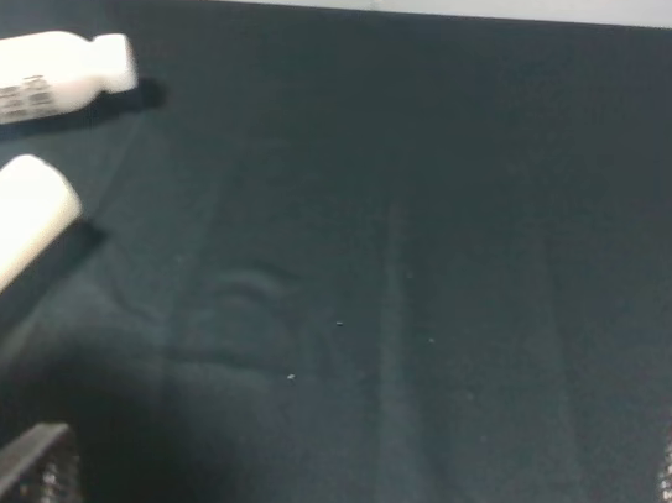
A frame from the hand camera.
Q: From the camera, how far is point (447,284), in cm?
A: I'd say 45.5 cm.
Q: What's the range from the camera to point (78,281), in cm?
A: Around 46.8 cm.
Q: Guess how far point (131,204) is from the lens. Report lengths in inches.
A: The depth is 20.1 in.
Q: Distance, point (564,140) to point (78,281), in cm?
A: That's roughly 34.0 cm.
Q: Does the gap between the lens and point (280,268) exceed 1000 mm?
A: No
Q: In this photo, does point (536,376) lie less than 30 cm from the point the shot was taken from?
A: No
